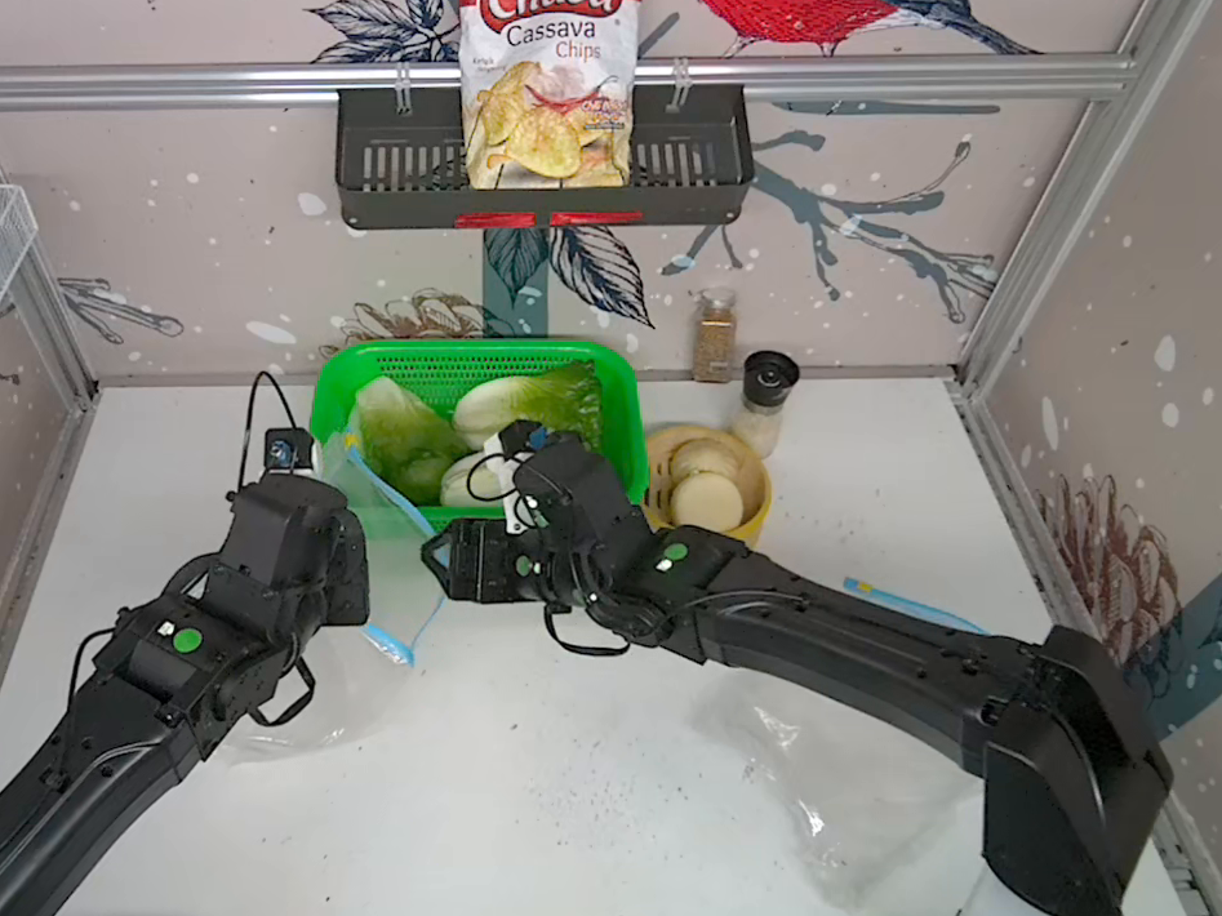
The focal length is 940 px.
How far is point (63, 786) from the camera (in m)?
0.461
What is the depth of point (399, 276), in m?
1.176
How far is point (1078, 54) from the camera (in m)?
0.948
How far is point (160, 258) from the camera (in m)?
1.146
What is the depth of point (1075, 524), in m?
1.083
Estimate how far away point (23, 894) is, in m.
0.432
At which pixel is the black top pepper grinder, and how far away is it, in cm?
(769, 376), 108.1 cm
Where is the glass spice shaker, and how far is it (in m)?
(715, 315), 1.204 m
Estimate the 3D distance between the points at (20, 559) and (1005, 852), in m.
1.043
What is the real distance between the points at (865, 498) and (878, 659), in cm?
64.2
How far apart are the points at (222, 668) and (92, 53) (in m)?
0.720
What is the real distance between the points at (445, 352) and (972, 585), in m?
0.656
